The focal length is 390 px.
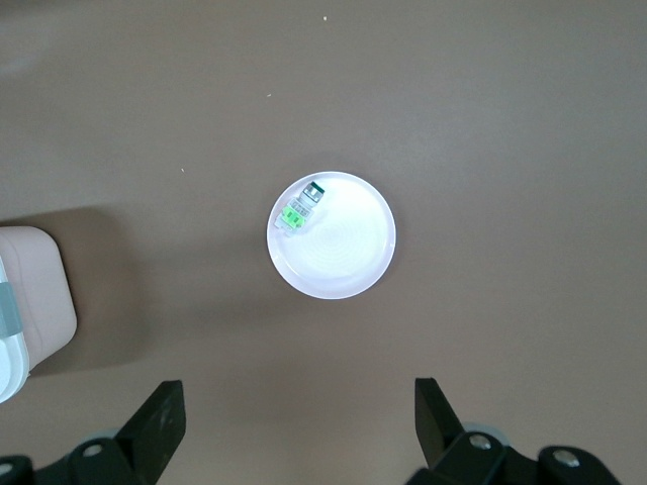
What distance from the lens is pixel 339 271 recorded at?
0.583 metres

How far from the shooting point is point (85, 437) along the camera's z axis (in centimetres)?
65.4

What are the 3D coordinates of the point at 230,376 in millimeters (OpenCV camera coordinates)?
(-151, 211, 622)

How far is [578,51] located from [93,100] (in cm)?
68.9

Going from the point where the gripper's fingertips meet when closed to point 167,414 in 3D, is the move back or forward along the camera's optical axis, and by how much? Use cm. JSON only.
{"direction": "back", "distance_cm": 3.1}

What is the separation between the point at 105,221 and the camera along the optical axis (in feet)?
1.965

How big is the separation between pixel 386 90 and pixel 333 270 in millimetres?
268

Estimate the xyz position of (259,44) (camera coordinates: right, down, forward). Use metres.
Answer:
(-0.094, -0.281, 0.548)

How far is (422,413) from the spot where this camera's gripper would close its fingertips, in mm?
51

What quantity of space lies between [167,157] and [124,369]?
1.147ft

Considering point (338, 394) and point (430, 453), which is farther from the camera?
point (338, 394)

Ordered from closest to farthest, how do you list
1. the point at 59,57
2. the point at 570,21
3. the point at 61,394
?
the point at 570,21, the point at 59,57, the point at 61,394

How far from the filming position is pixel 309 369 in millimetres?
611

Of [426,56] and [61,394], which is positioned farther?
[61,394]

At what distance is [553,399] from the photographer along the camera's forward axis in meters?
0.593

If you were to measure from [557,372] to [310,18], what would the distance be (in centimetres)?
63.1

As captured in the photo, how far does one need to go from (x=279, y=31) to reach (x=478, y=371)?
1.895 feet

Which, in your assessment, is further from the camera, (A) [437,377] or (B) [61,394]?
(B) [61,394]

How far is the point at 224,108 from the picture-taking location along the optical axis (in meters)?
0.564

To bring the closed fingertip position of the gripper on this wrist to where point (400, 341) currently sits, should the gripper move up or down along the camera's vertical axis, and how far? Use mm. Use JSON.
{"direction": "down", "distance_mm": 88}

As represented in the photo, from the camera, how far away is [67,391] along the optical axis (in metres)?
0.644

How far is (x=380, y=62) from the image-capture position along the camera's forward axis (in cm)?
54.2

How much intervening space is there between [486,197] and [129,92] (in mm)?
541

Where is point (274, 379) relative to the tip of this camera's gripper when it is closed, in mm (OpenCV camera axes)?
(-71, 154, 454)

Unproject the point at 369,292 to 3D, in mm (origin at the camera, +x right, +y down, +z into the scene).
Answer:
(65, 73, 588)

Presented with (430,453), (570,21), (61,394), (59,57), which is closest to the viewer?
(430,453)

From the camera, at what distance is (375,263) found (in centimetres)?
57.2
